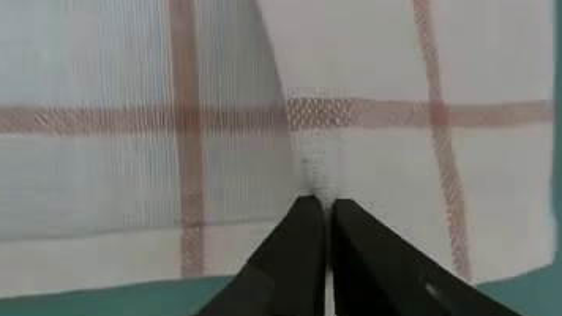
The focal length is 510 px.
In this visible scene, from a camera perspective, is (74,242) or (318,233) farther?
(74,242)

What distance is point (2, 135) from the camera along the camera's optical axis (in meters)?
0.12

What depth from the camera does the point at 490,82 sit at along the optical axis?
6.51 inches

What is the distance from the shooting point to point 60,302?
13.1 cm

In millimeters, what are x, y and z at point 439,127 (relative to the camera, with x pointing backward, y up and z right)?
(-159, 10, 49)

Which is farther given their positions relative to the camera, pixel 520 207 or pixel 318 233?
pixel 520 207

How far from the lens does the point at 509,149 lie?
0.568 feet

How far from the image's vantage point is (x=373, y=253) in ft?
0.26

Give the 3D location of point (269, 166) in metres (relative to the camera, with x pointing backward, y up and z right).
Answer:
(-0.145, -0.002, -0.003)

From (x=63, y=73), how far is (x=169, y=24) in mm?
28

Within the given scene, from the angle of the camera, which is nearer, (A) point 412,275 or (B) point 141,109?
(A) point 412,275

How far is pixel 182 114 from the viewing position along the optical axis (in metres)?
0.13

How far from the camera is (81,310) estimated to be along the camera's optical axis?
133 millimetres

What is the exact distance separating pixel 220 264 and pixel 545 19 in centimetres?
13.4

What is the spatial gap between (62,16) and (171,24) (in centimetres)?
2.6

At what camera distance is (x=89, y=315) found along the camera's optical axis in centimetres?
13.4

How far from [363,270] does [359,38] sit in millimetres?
85
